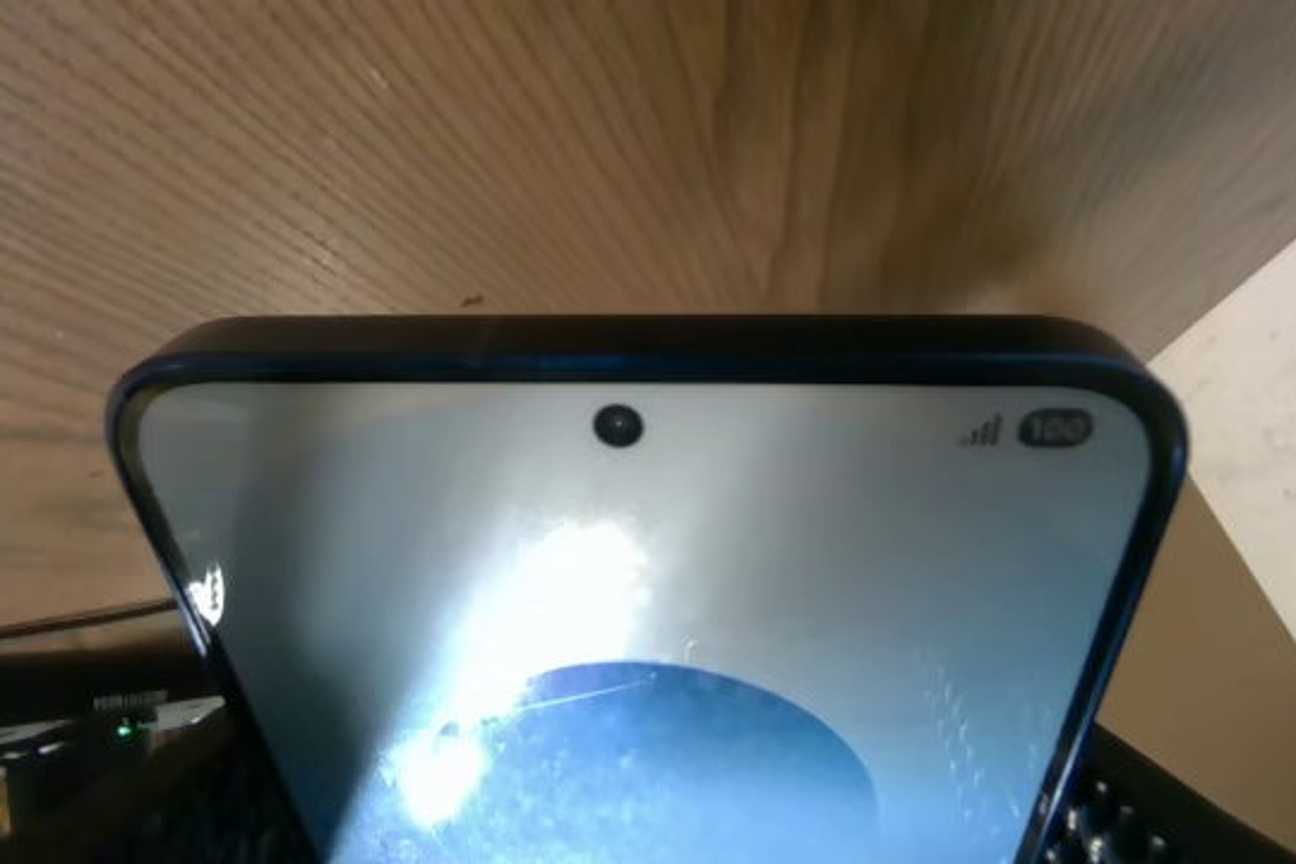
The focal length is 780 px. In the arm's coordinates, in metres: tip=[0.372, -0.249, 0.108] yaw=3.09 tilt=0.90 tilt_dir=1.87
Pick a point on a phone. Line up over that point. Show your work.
Phone: at (656, 589)
Spot straight below the gripper: (378, 6)
Error right in the picture ~ 0.004 m
Error up in the picture ~ 0.038 m (as if seen from straight overhead; perspective puts the point's pixel below the landing spot)
Picture right, in the arm's axes = (cos(yaw), sin(yaw)) = (cos(3.09), sin(3.09)) = (-0.999, 0.052)
Picture up, in the arm's axes = (-sin(yaw), cos(yaw)) = (-0.052, -0.999)
Move = error right * picture right + error up * picture up = 0.004 * (-0.999, 0.052) + 0.038 * (-0.052, -0.999) = (-0.006, -0.038) m
Goal = tip + move = (0.372, -0.249) + (-0.006, -0.038) = (0.366, -0.287) m
Distance to move = sqrt((-0.006)**2 + (-0.038)**2) = 0.038 m
Lined up to begin with (within 0.02 m)? 0.038 >= 0.02, so no
